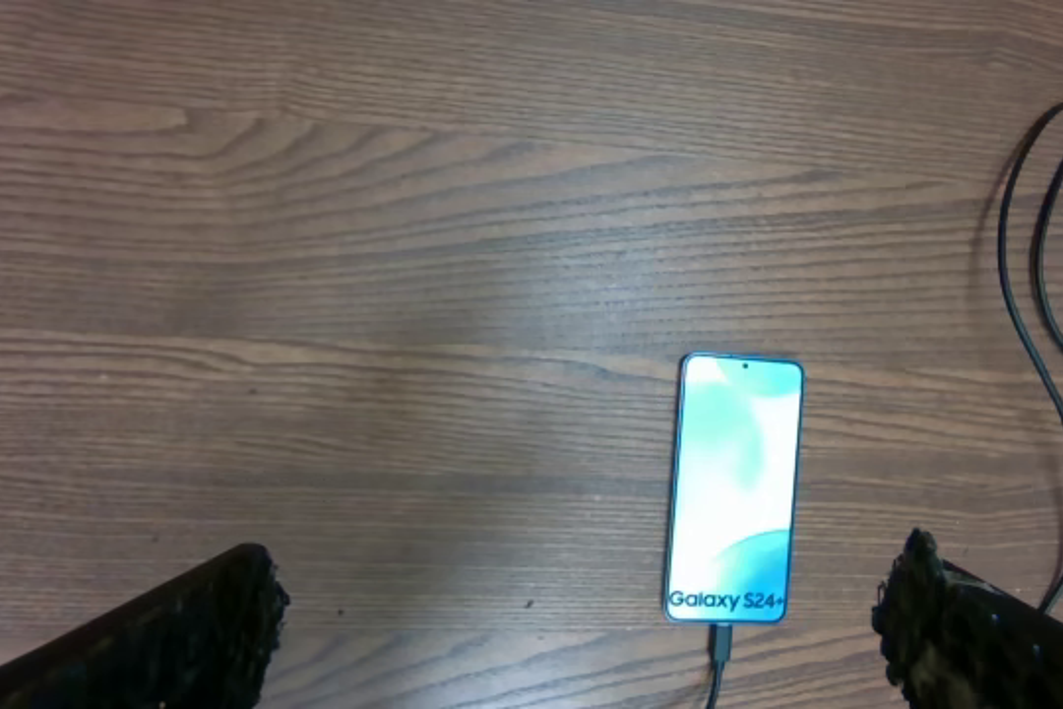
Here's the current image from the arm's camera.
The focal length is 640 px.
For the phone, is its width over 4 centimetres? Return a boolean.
true
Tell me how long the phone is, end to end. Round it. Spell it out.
sixteen centimetres
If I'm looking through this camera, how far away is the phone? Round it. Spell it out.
thirty-eight centimetres
